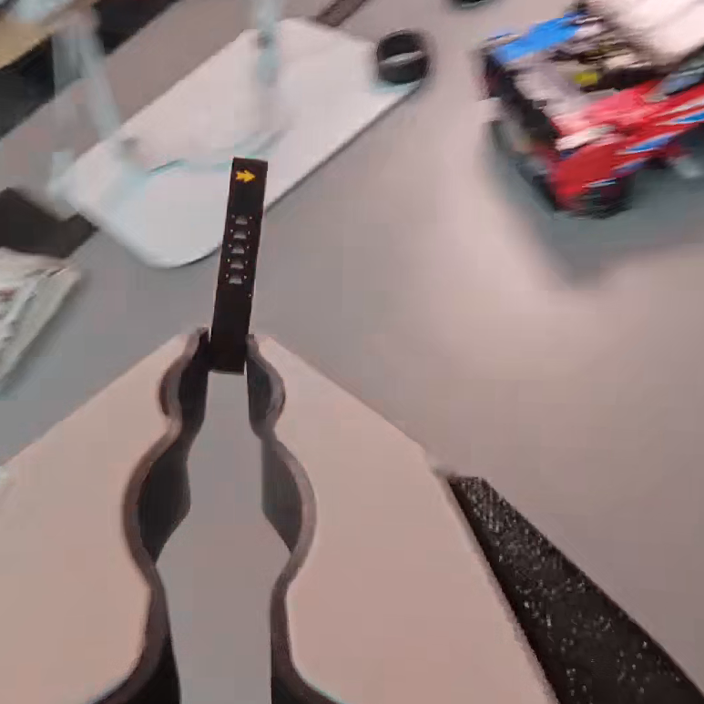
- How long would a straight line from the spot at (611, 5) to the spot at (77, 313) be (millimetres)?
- 336 mm
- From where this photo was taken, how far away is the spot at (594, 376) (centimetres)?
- 35.1 cm
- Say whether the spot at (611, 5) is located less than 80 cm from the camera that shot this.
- Yes
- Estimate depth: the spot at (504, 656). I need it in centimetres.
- 7.4 cm
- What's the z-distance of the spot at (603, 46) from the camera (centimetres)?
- 40.7 cm
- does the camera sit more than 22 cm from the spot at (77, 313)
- Yes
